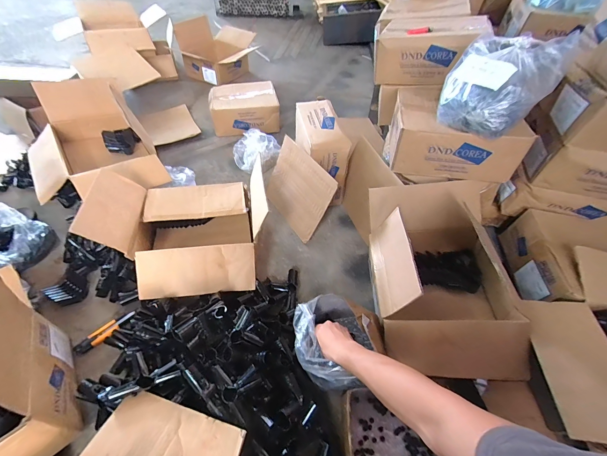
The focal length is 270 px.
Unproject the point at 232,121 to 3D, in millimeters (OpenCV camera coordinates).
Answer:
(-349, -522, 1321)

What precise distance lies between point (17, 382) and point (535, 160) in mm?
1272

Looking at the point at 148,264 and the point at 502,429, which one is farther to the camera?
the point at 148,264

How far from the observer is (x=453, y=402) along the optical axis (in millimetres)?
373

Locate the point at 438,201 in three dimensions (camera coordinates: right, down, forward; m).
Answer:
(0.403, -0.080, 0.817)

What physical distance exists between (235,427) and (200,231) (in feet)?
1.986

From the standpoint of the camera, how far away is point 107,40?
1.441 metres

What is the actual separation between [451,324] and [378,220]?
13.12 inches

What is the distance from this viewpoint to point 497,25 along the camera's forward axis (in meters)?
1.327

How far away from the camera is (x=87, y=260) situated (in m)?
0.826

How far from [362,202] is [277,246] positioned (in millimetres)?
368

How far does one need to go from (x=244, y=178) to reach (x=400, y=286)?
79.5 centimetres

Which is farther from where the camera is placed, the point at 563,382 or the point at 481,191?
the point at 481,191

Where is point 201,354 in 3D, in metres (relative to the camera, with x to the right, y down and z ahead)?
(-0.229, 0.283, 0.609)

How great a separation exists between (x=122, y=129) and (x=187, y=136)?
0.934 ft

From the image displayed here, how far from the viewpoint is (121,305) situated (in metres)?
0.781

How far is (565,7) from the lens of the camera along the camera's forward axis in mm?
1113

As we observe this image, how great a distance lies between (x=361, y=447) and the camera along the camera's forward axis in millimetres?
603

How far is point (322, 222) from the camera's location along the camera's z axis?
3.437 ft

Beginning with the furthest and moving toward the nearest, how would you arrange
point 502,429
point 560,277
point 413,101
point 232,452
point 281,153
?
point 281,153 → point 413,101 → point 560,277 → point 232,452 → point 502,429

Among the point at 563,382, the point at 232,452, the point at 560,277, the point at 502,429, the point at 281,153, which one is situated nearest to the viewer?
the point at 502,429

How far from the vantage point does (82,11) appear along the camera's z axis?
1608 millimetres

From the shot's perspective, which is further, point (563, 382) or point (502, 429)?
point (563, 382)
